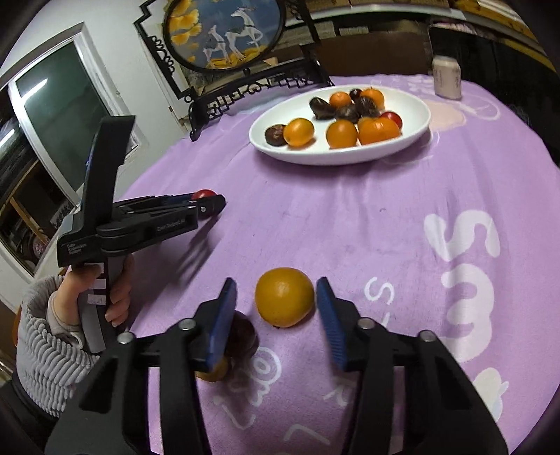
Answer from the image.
Input: If a grayscale depth render shows close things white and distant things black, which would be blacker, the small yellow-tan round fruit at (284, 294) or the small red tomato at (393, 114)?
Options: the small yellow-tan round fruit | the small red tomato
Output: the small red tomato
Input: If the small red tomato at (393, 114) and the small yellow-tan round fruit at (284, 294) traded places, would the small red tomato at (393, 114) then be on the left or right of the small yellow-tan round fruit at (284, 294) in the photo?
Options: right | left
Output: left
Input: Starting from the centre of the picture, which direction leads toward the small red tomato at (393, 114), right or left?
Options: right | left
Output: right
